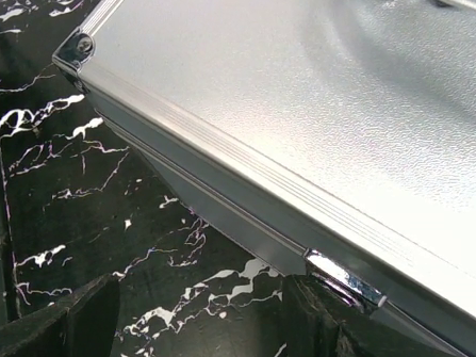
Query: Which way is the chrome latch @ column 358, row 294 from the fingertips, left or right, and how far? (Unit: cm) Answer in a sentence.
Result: Relative to the jaws, the side-to-side position of the chrome latch @ column 358, row 294 is 4.7 centimetres right.
